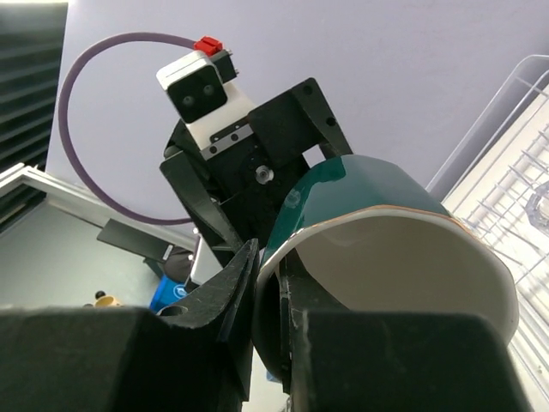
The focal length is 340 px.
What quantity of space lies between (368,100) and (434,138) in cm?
16.6

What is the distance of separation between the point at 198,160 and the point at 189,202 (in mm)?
49

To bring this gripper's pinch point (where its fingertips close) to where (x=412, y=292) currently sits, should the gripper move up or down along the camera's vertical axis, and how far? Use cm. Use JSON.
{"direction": "down", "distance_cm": 2.3}

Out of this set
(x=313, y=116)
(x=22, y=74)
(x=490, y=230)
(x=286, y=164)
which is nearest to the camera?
(x=313, y=116)

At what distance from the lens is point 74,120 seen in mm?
740

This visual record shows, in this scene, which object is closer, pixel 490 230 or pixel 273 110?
pixel 273 110

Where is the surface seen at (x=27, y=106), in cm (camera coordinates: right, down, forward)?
(-218.0, -83.7, 286.3)

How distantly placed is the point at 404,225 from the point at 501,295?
59mm

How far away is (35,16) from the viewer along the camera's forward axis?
8.548 ft

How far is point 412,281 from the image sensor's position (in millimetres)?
161

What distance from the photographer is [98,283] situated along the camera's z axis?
2814mm

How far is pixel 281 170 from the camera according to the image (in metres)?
0.282

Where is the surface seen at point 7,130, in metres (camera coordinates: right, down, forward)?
(-2.268, -0.613, 2.755)

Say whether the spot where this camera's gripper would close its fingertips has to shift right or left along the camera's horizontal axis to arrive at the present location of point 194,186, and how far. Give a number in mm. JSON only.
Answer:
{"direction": "left", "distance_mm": 57}

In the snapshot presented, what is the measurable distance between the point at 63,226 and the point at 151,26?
3071 millimetres

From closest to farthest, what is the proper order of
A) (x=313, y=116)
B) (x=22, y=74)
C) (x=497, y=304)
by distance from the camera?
(x=497, y=304), (x=313, y=116), (x=22, y=74)

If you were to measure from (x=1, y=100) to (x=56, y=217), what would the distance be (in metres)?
1.073

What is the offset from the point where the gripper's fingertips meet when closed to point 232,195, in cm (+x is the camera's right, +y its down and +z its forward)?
(-3.5, -2.6, 13.0)

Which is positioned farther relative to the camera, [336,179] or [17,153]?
[17,153]

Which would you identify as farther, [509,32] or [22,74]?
[22,74]

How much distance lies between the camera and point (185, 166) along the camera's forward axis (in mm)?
246

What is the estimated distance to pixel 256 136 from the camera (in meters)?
0.272

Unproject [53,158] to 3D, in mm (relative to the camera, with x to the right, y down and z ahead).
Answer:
(-545, -110, 797)

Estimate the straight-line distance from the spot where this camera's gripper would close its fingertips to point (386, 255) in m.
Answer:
0.067

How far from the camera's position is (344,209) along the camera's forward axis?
0.364ft

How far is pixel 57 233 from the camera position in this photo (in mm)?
3021

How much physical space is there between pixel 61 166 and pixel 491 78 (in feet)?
3.154
